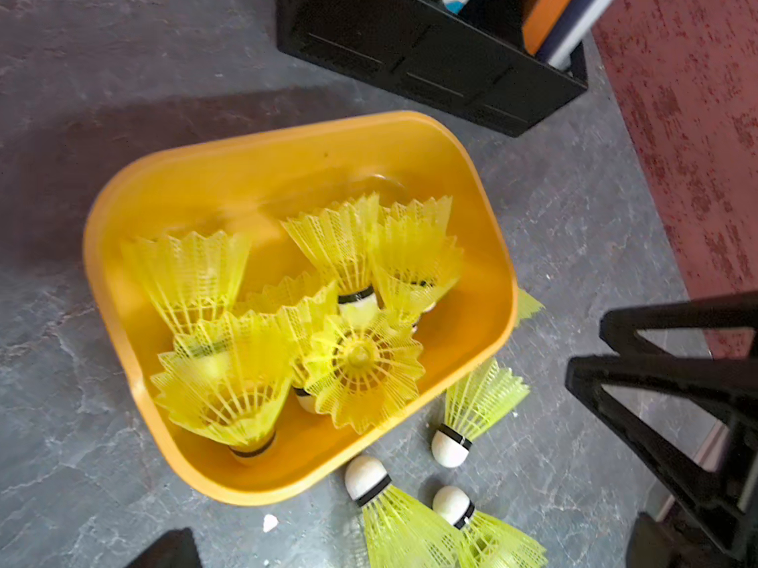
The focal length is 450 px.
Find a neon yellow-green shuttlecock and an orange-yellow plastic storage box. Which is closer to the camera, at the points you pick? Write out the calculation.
Neon yellow-green shuttlecock: pixel (186, 272), depth ≈ 22.1 cm
Orange-yellow plastic storage box: pixel (240, 183), depth ≈ 26.6 cm
Depths: 22.1 < 26.6
Closer to the camera: neon yellow-green shuttlecock
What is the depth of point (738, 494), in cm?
15.4
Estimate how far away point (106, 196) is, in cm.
19.4
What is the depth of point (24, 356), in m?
0.219
